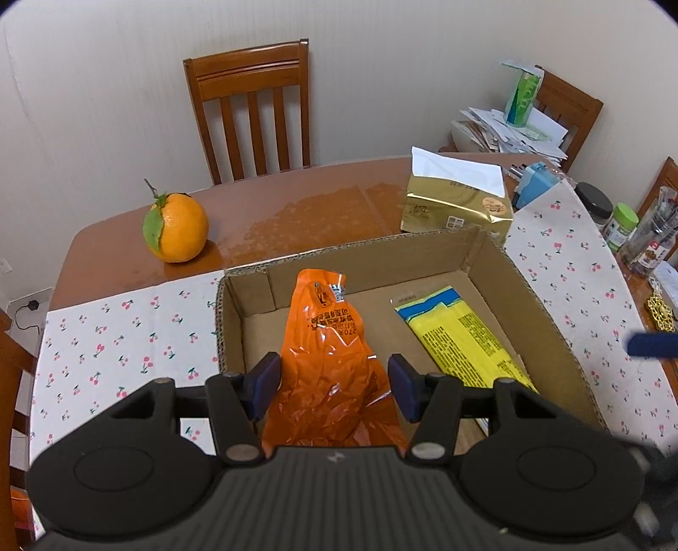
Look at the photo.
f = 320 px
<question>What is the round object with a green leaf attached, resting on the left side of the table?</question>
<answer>It is an orange fruit.</answer>
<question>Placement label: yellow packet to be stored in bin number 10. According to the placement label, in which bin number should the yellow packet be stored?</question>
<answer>The yellow packet should be stored in bin number 10.</answer>
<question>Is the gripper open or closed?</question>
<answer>The gripper is open.</answer>
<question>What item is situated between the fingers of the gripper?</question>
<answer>A shiny orange plastic package is situated between the fingers of the gripper.</answer>
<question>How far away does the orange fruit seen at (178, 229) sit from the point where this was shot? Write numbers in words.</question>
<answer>twelve inches</answer>
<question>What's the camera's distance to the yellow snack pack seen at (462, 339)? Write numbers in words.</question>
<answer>ten inches</answer>
